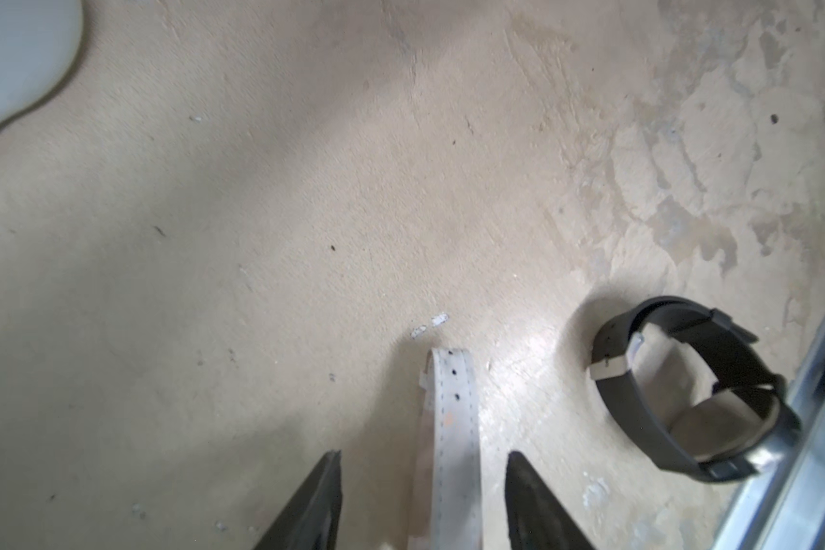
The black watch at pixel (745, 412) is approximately 2.1 inches in width.
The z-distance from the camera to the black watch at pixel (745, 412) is 4.4 inches.
